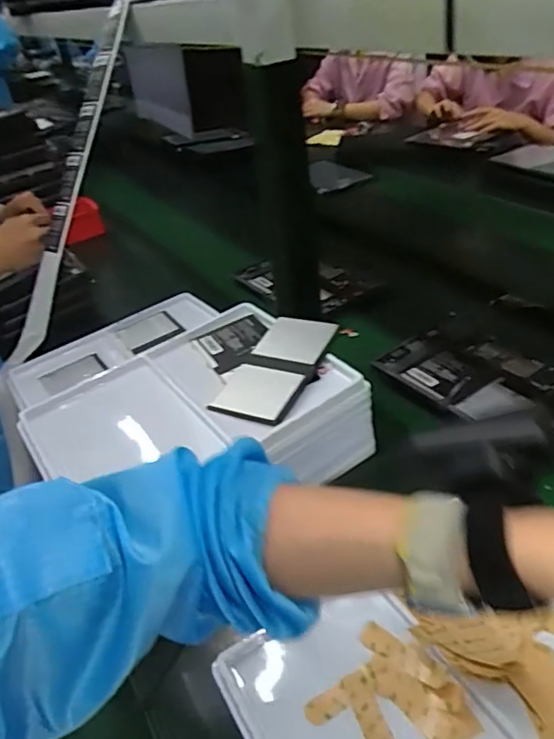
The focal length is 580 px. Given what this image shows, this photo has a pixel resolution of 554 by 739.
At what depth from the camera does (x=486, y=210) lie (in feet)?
4.447

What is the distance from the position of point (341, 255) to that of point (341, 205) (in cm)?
13.4

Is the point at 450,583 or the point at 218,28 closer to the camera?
the point at 450,583

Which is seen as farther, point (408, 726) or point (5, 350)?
point (5, 350)

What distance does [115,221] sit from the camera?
1.545 metres

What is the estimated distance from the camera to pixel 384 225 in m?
1.465

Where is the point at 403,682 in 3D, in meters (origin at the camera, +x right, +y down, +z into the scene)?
(0.102, 0.252, 0.468)

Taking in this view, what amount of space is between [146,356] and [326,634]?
0.397 m

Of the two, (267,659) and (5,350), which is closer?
(267,659)

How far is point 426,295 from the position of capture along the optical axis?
0.945 m

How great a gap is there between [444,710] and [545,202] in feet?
3.452

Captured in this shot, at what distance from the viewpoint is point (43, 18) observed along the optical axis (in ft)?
5.579

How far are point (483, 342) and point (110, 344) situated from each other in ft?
1.905

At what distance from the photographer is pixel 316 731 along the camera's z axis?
455 mm

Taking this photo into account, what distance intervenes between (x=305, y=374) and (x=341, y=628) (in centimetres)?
26.2

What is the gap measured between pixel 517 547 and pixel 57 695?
0.254 m

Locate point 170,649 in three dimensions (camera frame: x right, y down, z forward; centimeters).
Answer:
(-9.9, 25.8, 53.5)

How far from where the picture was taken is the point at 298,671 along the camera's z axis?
489 millimetres

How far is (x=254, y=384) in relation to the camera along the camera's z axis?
2.148 feet

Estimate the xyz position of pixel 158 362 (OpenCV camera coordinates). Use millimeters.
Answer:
(-150, -9, 735)

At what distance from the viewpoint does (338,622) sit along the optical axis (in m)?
0.507

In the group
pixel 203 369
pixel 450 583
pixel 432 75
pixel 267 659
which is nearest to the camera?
pixel 450 583

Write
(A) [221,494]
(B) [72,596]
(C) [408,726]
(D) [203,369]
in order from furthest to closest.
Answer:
1. (D) [203,369]
2. (C) [408,726]
3. (A) [221,494]
4. (B) [72,596]
